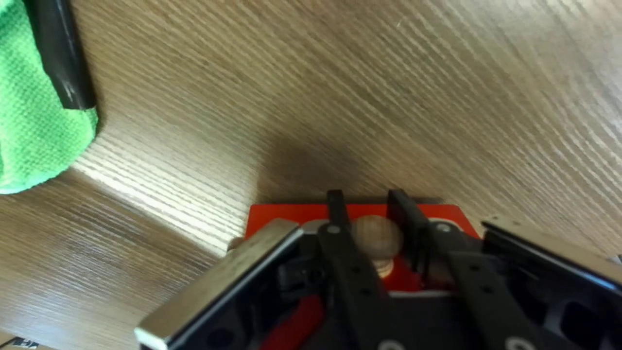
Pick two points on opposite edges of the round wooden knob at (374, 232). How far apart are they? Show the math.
Real span ≈ 2.1 cm
Opposite edges: (362, 216), (393, 257)
Apparent span = √((393 - 362)² + (257 - 216)²) = 51 px
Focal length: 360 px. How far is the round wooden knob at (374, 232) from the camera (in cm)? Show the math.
Distance = focal length × real span / apparent span = 360 × 2.1 / 51 = 14.8 cm
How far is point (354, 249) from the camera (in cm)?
10.9
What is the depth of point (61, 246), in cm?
22.7
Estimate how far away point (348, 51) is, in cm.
16.6
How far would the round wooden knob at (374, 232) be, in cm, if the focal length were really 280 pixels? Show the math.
Distance = focal length × real span / apparent span = 280 × 2.1 / 51 = 11.5 cm
